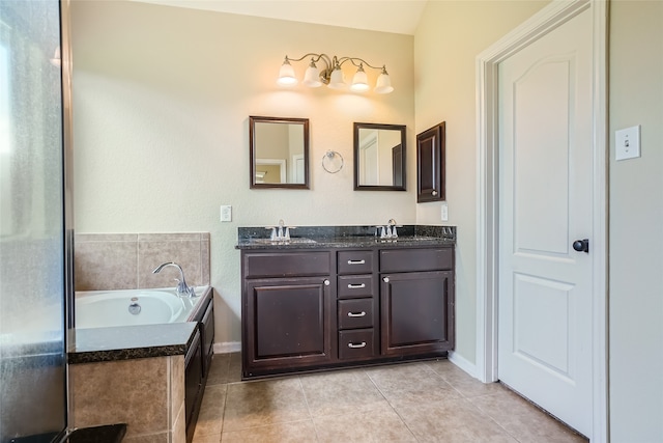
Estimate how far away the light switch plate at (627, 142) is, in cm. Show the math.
Opposite edges: (627, 127), (627, 159)
Real span ≈ 11.8 cm
Span in the image = 159 - 127 = 32 px
Focal length ≈ 340 px
Distance = focal length × real span / span in the image = 340 × 11.8 / 32 = 125.4 cm
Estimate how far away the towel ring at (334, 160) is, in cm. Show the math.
Opposite edges: (332, 150), (332, 174)
Real span ≈ 19.1 cm
Span in the image = 174 - 150 = 24 px
Distance = focal length × real span / span in the image = 340 × 19.1 / 24 = 270.6 cm
